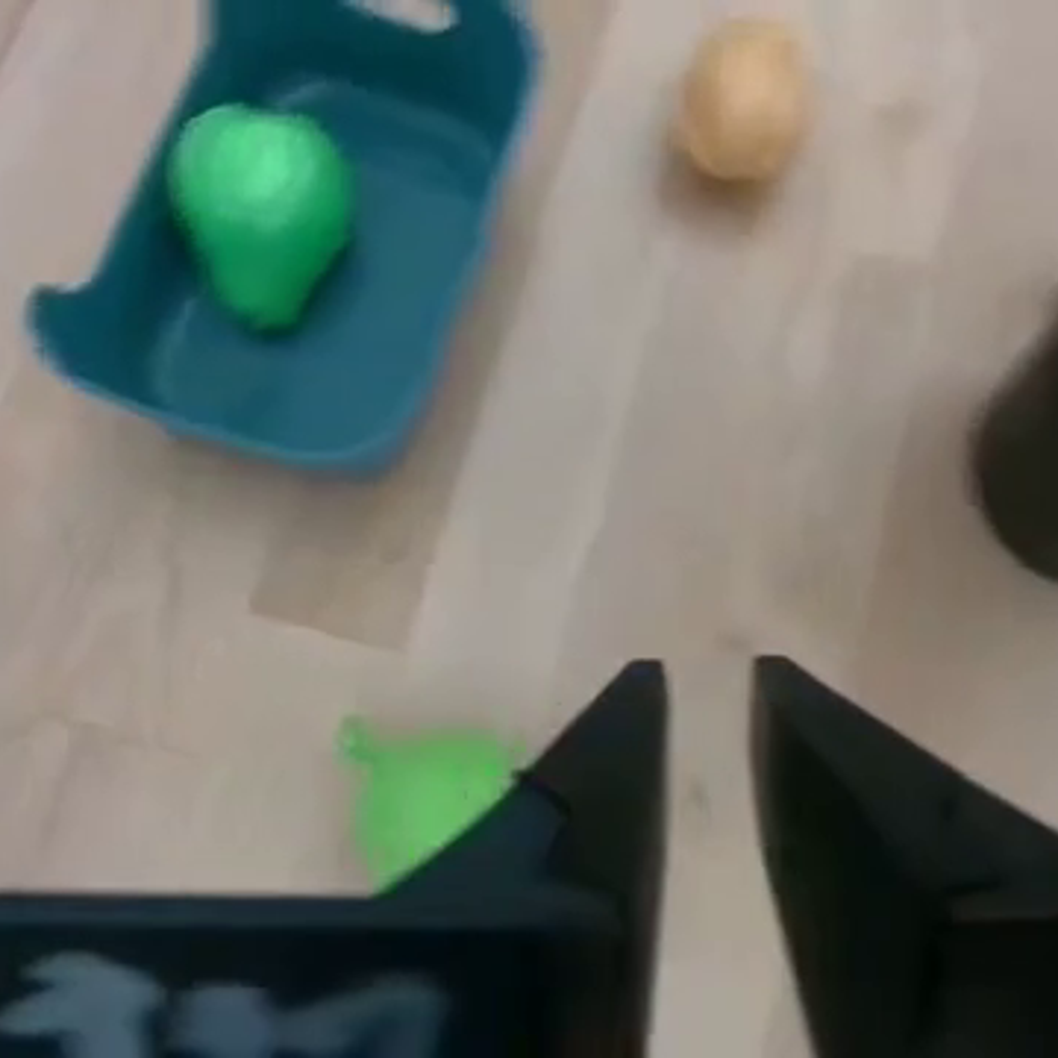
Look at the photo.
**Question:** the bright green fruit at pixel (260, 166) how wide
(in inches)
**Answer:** ~1.9 in

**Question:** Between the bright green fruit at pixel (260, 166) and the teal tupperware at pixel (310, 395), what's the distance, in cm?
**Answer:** ~6.9 cm

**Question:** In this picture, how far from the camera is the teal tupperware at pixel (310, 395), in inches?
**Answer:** ~11.9 in

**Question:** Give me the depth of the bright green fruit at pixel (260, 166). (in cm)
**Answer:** ~26.7 cm

